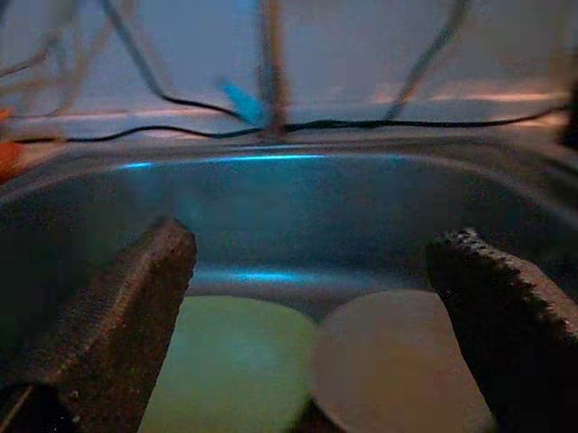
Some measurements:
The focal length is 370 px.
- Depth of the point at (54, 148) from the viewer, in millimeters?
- 466 millimeters.
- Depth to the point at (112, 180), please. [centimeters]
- About 41.1 centimeters.
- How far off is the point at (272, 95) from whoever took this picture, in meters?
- Depth: 0.450 meters.
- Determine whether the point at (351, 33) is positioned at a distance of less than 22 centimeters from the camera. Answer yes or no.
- no
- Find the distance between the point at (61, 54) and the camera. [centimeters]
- The point at (61, 54) sits about 46.1 centimeters away.
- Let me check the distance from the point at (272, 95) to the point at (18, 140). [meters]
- 0.363 meters
